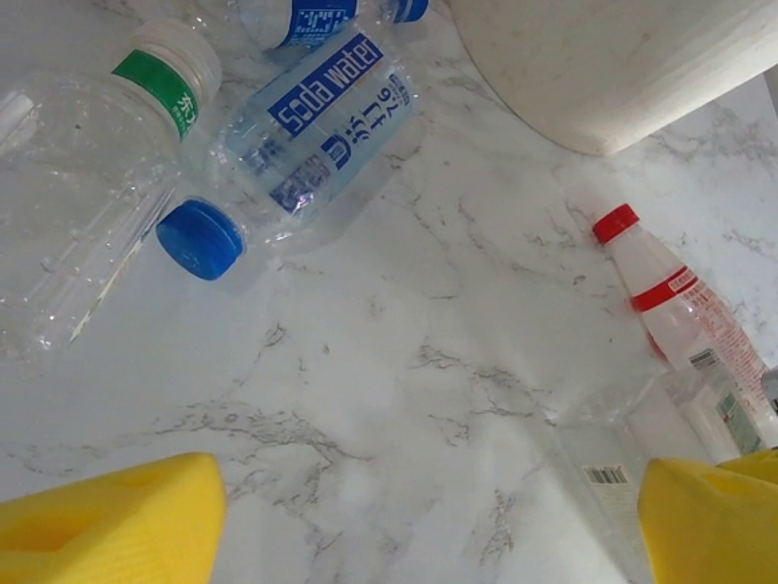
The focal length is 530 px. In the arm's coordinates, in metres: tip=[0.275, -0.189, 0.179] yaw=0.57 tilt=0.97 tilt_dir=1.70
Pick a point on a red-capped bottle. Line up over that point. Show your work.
Red-capped bottle: pixel (676, 308)
Where the gripper would land: (236, 488)
Gap right in the picture ≈ 0.277 m
Gap up in the picture ≈ 0.126 m
Picture right, in the arm's axes = (cos(yaw), sin(yaw)) = (cos(0.57), sin(0.57)) = (0.842, 0.540)
Picture up, in the arm's axes = (-sin(yaw), cos(yaw)) = (-0.540, 0.842)
Move = gap right × picture right + gap up × picture up = 0.277 × (0.842, 0.540) + 0.126 × (-0.540, 0.842) = (0.165, 0.256) m
New position = tip + move = (0.275, -0.189) + (0.165, 0.256) = (0.440, 0.067) m
Length of the move = √(0.165² + 0.256²) = 0.305 m
Lined up already (within 0.02 m)? 0.305 ≥ 0.02, so no
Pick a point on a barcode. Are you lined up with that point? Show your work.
Barcode: pixel (603, 469)
Where the gripper would land: (236, 488)
Gap right in the picture ≈ 0.210 m
Gap up in the picture ≈ 0.015 m
Picture right, in the arm's axes = (cos(yaw), sin(yaw)) = (cos(0.57), sin(0.57)) = (0.842, 0.540)
Picture up, in the arm's axes = (-sin(yaw), cos(yaw)) = (-0.540, 0.842)
Move = gap right × picture right + gap up × picture up = 0.210 × (0.842, 0.540) + 0.015 × (-0.540, 0.842) = (0.169, 0.126) m
New position = tip + move = (0.275, -0.189) + (0.169, 0.126) = (0.444, -0.063) m
Length of the move = √(0.169² + 0.126²) = 0.211 m
Lined up (within 0.02 m)? 0.211 ≥ 0.02, so no
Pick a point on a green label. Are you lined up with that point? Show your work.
Green label: pixel (158, 89)
Where the gripper would land: (236, 488)
Gap right in the picture ≈ -0.060 m
Gap up in the picture ≈ 0.156 m
Picture right, in the arm's axes = (cos(yaw), sin(yaw)) = (cos(0.57), sin(0.57)) = (0.842, 0.540)
Picture up, in the arm's axes = (-sin(yaw), cos(yaw)) = (-0.540, 0.842)
Move = gap right × picture right + gap up × picture up = -0.060 × (0.842, 0.540) + 0.156 × (-0.540, 0.842) = (-0.135, 0.099) m
New position = tip + move = (0.275, -0.189) + (-0.135, 0.099) = (0.140, -0.090) m
Length of the move = √((-0.135)² + 0.099²) = 0.167 m
Lined up (within 0.02 m)? 0.167 ≥ 0.02, so no
